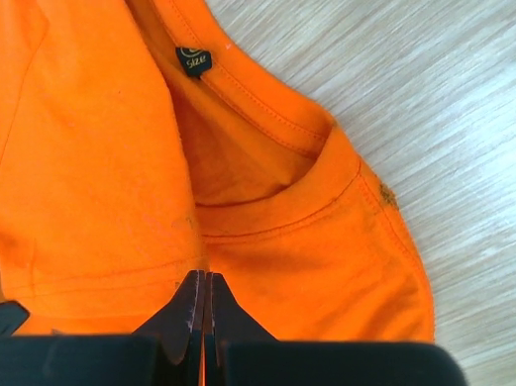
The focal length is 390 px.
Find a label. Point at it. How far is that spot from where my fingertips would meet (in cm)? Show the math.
Where the fingertips would meet: at (205, 284), depth ≈ 14.9 cm
Label: at (194, 60), depth ≈ 18.0 cm
Ahead = object depth − fingertip depth = 18.0 − 14.9 = 3.1 cm
Right of the fingertips ≈ -0.6 cm
Down from the fingertips ≈ -10.0 cm
Straight-line distance = √(ahead² + right² + down²) = √(3.1² + (-0.6)² + (-10.0)²) = 10.5 cm
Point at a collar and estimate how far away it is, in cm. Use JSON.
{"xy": [289, 119], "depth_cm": 17.7}
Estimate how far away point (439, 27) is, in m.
0.151
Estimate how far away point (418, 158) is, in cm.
16.5
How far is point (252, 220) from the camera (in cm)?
19.6
